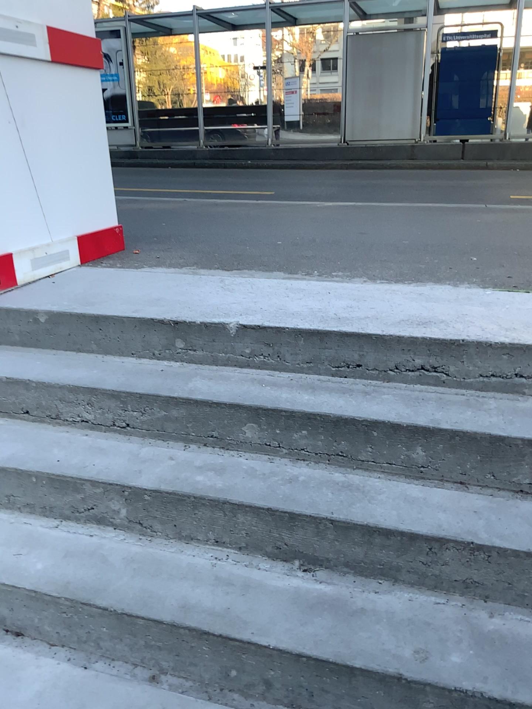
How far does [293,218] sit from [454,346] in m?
2.51

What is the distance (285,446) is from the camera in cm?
182

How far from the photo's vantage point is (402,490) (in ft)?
5.39

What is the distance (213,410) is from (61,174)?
5.52 feet

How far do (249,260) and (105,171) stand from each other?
1.05m

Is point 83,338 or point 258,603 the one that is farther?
point 83,338

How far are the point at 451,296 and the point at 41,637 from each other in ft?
5.84

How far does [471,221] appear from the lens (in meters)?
4.16

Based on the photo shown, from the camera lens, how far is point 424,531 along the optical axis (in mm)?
1487

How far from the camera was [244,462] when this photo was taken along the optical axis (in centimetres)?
178

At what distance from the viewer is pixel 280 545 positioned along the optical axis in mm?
1620

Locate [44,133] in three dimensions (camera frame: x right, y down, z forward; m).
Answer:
(-1.04, -1.00, 2.76)

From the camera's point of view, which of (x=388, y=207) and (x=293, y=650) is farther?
(x=388, y=207)

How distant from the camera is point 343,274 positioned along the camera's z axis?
8.88 feet

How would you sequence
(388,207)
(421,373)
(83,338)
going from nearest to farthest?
(421,373) → (83,338) → (388,207)

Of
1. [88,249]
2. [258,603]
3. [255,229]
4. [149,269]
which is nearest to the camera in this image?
[258,603]

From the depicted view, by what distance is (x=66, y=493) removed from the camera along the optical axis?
180cm

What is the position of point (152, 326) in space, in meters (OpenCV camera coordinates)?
(-0.42, -0.07, 2.19)

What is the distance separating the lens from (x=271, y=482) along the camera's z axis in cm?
169

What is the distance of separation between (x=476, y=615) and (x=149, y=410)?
1.13 metres

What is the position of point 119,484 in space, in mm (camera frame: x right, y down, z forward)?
(-432, 409, 1739)

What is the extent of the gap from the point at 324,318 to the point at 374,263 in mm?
1023

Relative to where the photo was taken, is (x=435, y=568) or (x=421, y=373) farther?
(x=421, y=373)
